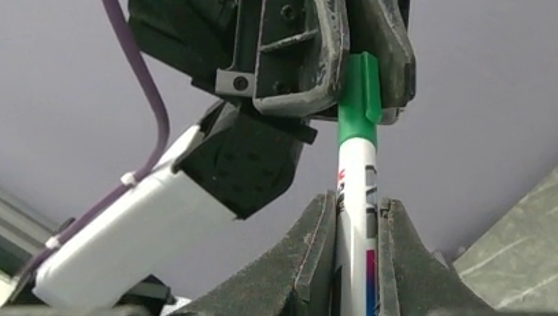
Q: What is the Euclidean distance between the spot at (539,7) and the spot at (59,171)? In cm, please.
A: 61.2
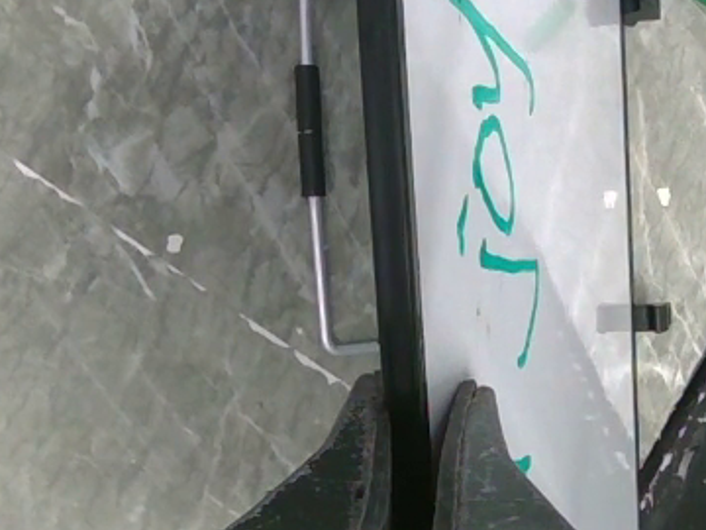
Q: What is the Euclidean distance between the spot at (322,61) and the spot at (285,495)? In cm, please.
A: 28.3
